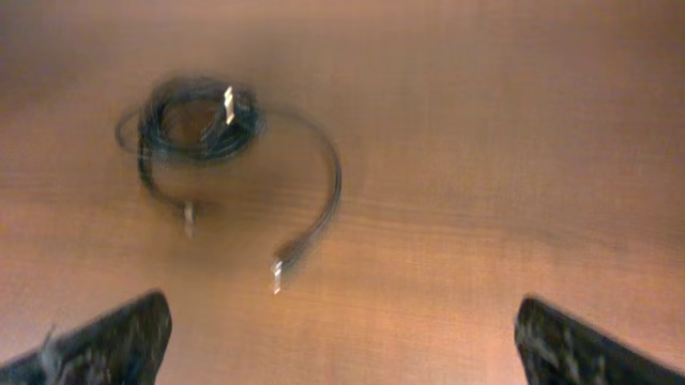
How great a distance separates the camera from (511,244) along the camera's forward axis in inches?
12.29

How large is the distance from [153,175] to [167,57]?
180 mm

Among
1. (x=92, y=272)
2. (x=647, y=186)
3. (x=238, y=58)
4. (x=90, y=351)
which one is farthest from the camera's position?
(x=238, y=58)

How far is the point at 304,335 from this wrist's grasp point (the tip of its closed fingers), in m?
0.23

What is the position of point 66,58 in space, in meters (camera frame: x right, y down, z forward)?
(-0.382, -0.186, 0.481)

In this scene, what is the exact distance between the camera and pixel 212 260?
0.34 m

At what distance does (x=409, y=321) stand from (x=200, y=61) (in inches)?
15.73

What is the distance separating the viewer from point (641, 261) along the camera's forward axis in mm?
294

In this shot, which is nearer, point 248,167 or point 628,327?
point 628,327

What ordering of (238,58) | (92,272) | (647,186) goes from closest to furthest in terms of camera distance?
(647,186) < (92,272) < (238,58)

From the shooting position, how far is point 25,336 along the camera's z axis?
0.33m

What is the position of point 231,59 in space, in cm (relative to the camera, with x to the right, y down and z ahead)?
(-13.8, -17.0, 44.5)

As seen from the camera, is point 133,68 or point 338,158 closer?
point 338,158

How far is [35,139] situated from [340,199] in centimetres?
39.0

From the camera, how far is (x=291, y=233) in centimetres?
33.8

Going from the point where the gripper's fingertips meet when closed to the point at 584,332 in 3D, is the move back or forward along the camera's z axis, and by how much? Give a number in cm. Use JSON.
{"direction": "back", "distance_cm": 2.2}

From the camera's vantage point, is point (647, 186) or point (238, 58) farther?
point (238, 58)

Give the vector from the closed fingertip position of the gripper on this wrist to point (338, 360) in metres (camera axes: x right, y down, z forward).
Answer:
(0.000, 0.107, 0.193)

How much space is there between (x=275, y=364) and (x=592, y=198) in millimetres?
323

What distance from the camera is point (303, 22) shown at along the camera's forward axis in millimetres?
458

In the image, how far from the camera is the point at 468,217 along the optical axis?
1.071 feet

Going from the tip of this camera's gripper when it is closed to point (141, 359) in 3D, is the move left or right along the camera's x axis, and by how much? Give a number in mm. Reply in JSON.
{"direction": "left", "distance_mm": 48}

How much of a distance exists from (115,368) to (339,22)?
457 millimetres

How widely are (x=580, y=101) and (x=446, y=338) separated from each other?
11.23 inches

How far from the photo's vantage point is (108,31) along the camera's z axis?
49.5cm

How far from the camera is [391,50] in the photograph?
42.2cm

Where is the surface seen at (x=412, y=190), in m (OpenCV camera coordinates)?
(0.072, 0.000, 0.343)
